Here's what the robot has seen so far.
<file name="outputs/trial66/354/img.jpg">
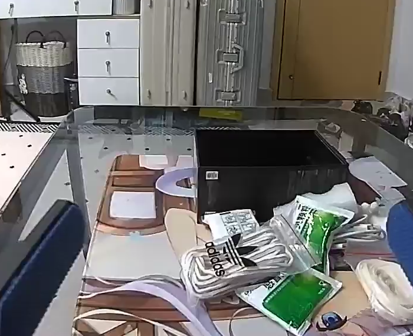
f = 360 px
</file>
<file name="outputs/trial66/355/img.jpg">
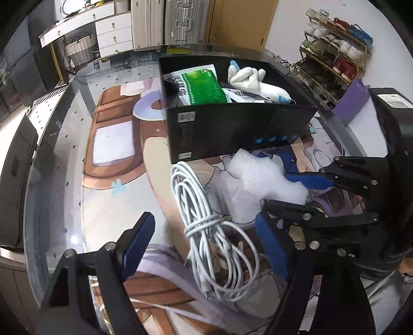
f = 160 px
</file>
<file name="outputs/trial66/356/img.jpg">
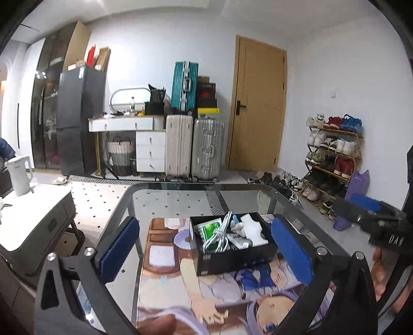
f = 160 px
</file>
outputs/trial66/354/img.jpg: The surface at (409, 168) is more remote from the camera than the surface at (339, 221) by 20.2 cm.
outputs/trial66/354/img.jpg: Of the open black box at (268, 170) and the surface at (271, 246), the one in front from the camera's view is the surface at (271, 246).
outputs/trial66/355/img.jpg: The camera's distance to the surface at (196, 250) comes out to 10.7 cm.
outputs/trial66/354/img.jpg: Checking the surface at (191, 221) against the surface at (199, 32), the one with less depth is the surface at (191, 221).
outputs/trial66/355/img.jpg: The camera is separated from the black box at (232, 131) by 14.4 cm.
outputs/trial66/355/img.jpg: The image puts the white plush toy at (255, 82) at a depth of 17.0 cm.
